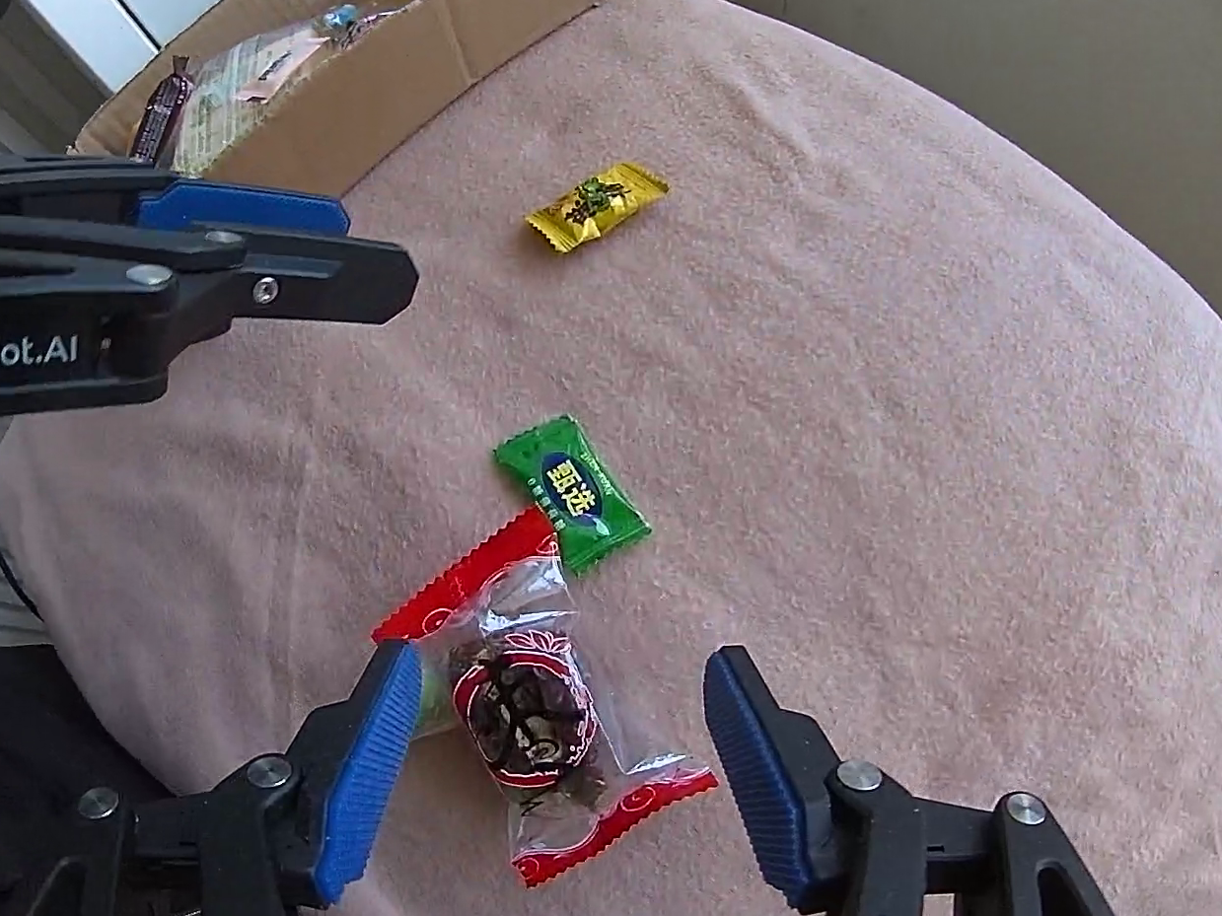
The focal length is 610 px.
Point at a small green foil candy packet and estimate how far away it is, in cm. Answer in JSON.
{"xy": [592, 516], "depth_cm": 17.0}
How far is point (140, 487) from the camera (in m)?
0.21
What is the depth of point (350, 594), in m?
0.18
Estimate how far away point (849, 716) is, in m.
0.15
